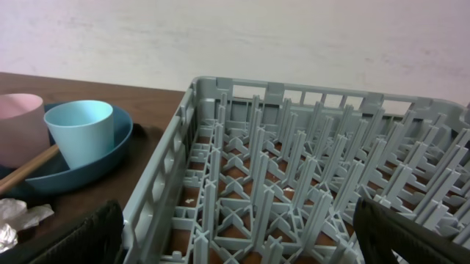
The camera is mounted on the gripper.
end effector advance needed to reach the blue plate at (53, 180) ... 0.143 m.
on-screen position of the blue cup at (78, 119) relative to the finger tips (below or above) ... Above.
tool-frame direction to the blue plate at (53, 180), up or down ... Down.
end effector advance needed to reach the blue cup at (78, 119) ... 0.226 m.
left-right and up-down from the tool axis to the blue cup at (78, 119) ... 0.211 m to the left, 0.049 m down.
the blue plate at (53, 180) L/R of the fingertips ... Left.
